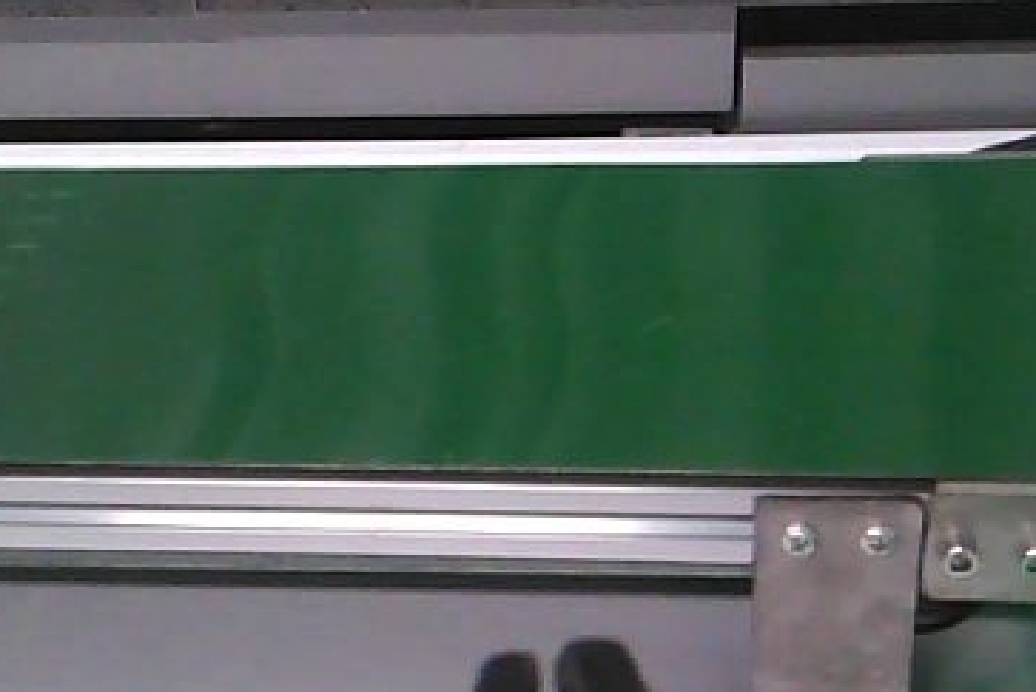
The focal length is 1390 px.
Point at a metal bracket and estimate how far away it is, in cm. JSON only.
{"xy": [832, 556], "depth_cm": 28.6}
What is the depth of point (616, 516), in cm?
29.1
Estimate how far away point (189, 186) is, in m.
0.417
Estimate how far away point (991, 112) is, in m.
0.595
